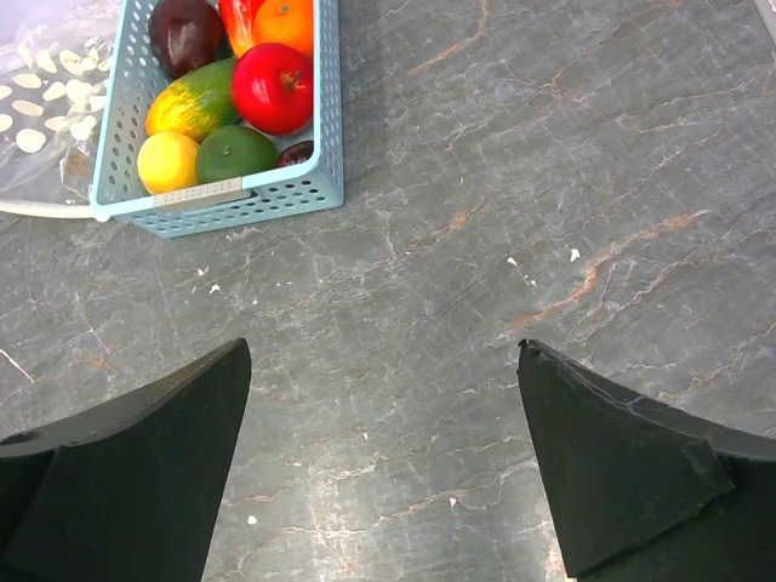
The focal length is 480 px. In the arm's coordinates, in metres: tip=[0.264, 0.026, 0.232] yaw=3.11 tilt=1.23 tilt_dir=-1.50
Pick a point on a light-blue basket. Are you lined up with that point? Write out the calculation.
Light-blue basket: pixel (308, 187)
Where the gripper would land if lowered straight down: (463, 408)
Offset right in the image ≈ -0.111 m
Offset up in the image ≈ 0.175 m
Image right, in the arm's axes = (cos(yaw), sin(yaw)) = (cos(3.11), sin(3.11)) = (-1.000, 0.032)
Image up, in the arm's axes = (-sin(yaw), cos(yaw)) = (-0.032, -1.000)
Move = offset right * image right + offset up * image up = -0.111 * (-1.000, 0.032) + 0.175 * (-0.032, -1.000) = (0.105, -0.179) m
New position = tip + move = (0.264, 0.026) + (0.105, -0.179) = (0.369, -0.153) m
Distance to move = sqrt(0.105^2 + (-0.179)^2) = 0.208 m
Lined up (within 0.02 m)? 0.208 >= 0.02, so no
